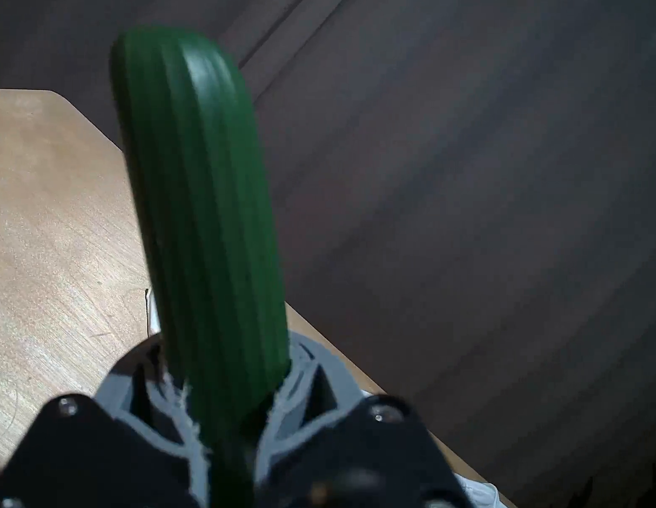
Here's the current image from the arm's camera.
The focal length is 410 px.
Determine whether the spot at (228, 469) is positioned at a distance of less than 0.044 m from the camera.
no
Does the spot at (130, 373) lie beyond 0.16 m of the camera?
no
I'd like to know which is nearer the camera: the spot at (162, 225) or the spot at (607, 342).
Going with the spot at (162, 225).
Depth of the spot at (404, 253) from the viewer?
Its depth is about 1.116 m.
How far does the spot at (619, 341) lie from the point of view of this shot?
It's about 1.202 m away.
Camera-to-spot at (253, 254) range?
The spot at (253, 254) sits about 0.086 m away.
